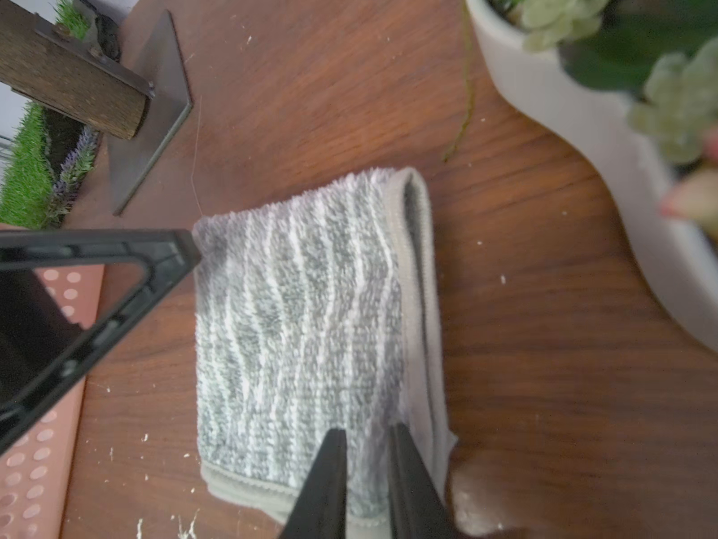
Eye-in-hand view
### Find the real distance, not the image one, between pixel [237, 400] and pixel [168, 186].
20.5 centimetres

### From the camera's point of view, is pixel [257, 67] or pixel [168, 186] farther away?
Pixel [168, 186]

### From this vantage point, how far off is pixel [470, 158]?
12.4 centimetres

### Estimate the distance between the camera and pixel [343, 293].
11.6 centimetres

### What's the z-distance of pixel [237, 400] from the camera?
13.9 centimetres

